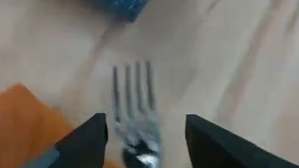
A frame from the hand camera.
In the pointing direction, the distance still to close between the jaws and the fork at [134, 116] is 3.4 centimeters.
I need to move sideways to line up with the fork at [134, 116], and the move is 0.3 centimeters left.
